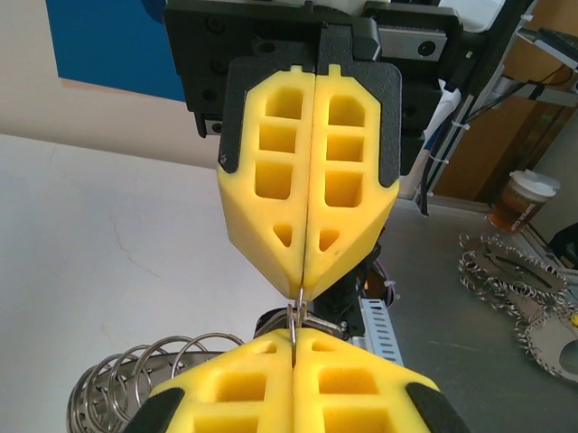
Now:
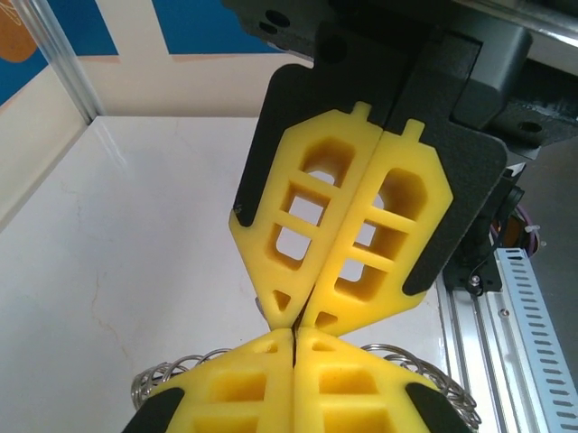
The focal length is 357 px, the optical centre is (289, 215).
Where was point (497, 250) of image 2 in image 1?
[361, 300]
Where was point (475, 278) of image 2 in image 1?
[343, 323]
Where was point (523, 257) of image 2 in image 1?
[382, 307]
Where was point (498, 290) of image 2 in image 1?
[362, 335]
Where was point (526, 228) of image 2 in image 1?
[385, 283]
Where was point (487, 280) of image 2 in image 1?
[353, 325]
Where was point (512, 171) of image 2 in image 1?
hidden
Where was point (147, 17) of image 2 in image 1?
[39, 34]
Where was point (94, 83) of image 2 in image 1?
out of view
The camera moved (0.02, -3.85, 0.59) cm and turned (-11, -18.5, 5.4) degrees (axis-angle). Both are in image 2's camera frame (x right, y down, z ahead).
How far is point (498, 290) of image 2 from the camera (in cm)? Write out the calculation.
Match in image 1: (362, 335)
Lens distortion: small
Corrected for the turn = (362, 335) rotated by (11, 18.5, -5.4) degrees = (498, 259)
Shift in y = 259 - 290 = -31 px
Pixels from centre = 259 - 215 = 44 px
Depth = (focal length · move down - pixels from centre · move ahead) / shift = (357 · (-3.85) - 44 · 0.59) / (-31) = (-1374.45 - 25.96) / (-31) = -1400.41 / (-31) = 45.2 cm
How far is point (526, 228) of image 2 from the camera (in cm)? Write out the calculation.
Match in image 1: (385, 283)
Lens distortion: small
Corrected for the turn = (385, 283) rotated by (11, 18.5, -5.4) degrees = (527, 202)
Shift in y = 202 - 228 = -26 px
Pixels from centre = 202 - 215 = -13 px
Depth = (focal length · move down - pixels from centre · move ahead) / shift = (357 · (-3.85) - (-13) · 0.59) / (-26) = (-1374.45 - (-7.67)) / (-26) = -1366.78 / (-26) = 52.6 cm
